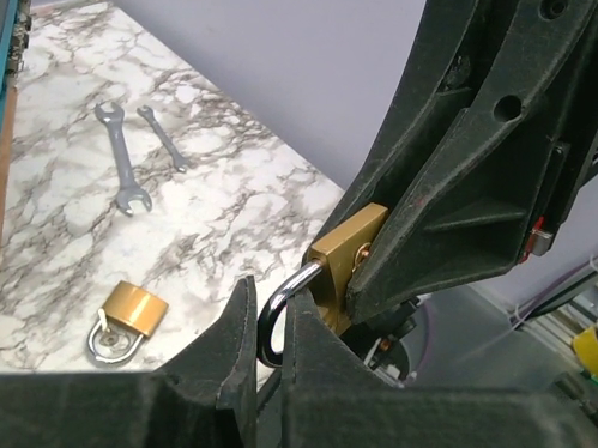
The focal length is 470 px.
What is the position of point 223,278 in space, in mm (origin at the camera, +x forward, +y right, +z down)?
(656, -105, 76)

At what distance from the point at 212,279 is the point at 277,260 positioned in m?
0.112

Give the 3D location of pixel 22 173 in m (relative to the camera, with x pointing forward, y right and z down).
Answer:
(0.625, -0.370, -0.068)

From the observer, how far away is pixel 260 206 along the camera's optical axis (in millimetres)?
769

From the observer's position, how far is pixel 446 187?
0.145 m

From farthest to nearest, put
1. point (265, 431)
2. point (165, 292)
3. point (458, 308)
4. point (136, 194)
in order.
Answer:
point (458, 308)
point (136, 194)
point (165, 292)
point (265, 431)

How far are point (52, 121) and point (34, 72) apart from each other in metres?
0.111

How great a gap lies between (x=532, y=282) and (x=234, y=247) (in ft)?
1.737

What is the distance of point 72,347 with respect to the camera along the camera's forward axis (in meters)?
0.519

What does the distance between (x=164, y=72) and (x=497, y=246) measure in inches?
32.40

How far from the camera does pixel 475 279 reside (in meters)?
0.170

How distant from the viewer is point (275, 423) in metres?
0.560

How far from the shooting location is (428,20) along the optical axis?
0.554 ft

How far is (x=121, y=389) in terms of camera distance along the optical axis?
0.117ft

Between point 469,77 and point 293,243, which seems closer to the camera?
point 469,77

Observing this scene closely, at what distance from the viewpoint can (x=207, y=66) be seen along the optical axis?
3.100 feet

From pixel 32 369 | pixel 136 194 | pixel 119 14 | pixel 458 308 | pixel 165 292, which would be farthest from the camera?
pixel 119 14

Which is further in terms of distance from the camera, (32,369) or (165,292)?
(165,292)

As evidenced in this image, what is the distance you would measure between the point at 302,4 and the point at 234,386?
809 millimetres

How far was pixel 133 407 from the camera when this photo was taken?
37mm

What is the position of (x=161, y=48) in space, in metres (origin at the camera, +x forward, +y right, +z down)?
(0.916, -0.268, -0.341)

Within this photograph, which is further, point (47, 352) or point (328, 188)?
point (328, 188)

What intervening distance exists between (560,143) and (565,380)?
2.589 feet
